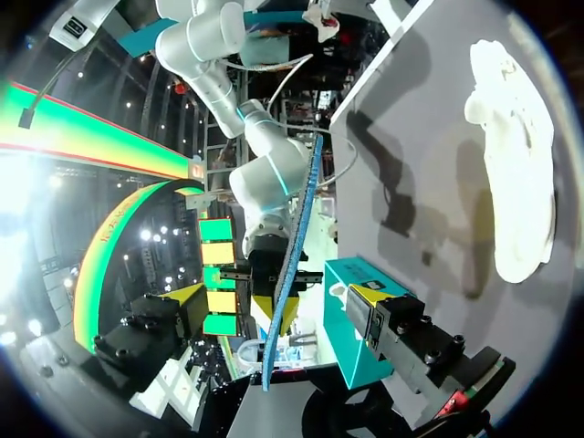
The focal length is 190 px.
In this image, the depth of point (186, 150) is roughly 5.923 metres.
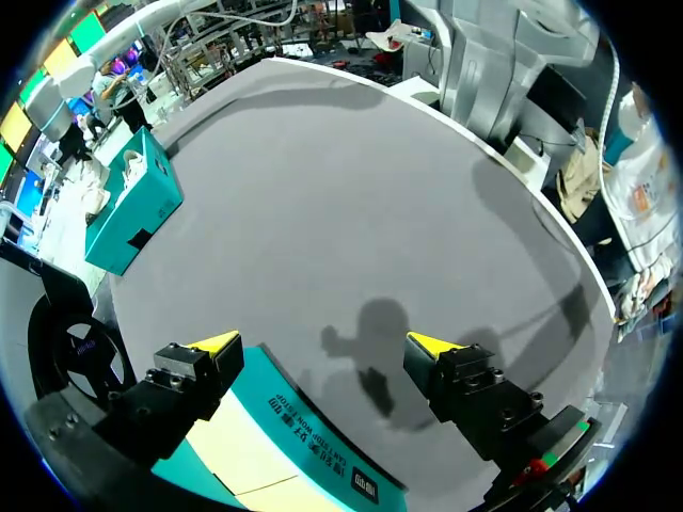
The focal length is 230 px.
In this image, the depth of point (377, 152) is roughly 0.426 metres.
